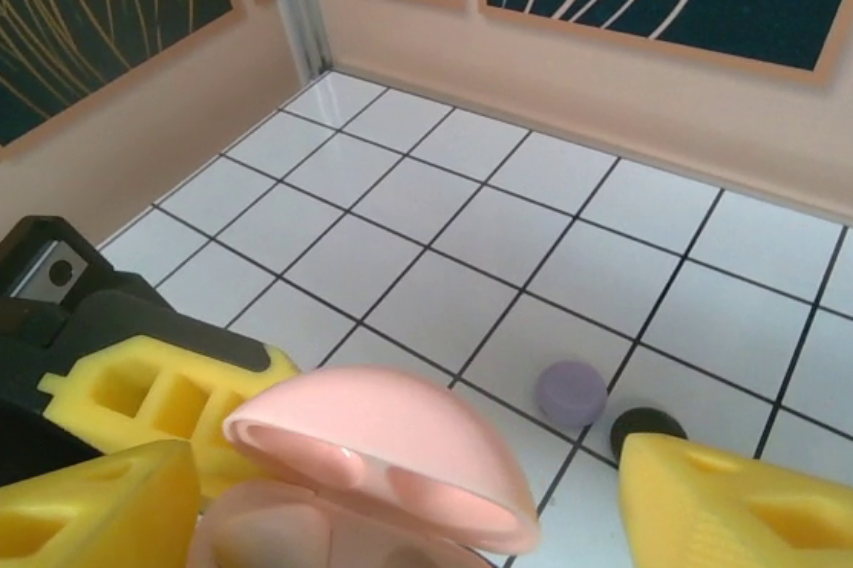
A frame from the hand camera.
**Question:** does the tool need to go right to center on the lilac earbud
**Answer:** Yes.

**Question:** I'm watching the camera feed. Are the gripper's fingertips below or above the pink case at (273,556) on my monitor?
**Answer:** Above.

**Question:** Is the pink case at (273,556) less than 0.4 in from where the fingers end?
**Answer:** No.

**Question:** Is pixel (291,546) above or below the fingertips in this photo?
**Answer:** Below.

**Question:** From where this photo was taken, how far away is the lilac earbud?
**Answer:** Roughly 17.2 in.

